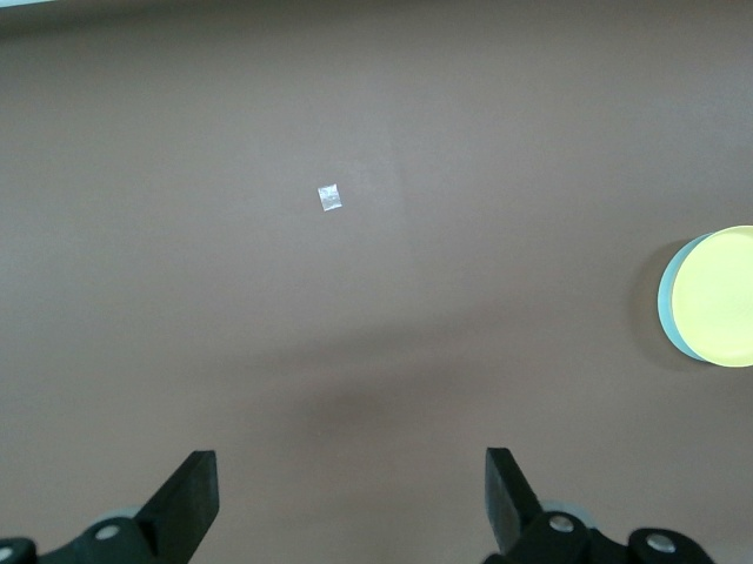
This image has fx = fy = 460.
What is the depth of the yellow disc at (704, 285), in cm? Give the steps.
Real size ≈ 16.5 cm
Opposite edges: (704, 235), (704, 361)
Size in the image = 361 - 235 = 126 px
Depth = focal length · real size / size in the image = 460 · 16.5 / 126 = 60.2 cm
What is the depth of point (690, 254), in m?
0.584
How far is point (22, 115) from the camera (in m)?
0.558
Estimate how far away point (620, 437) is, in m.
0.632
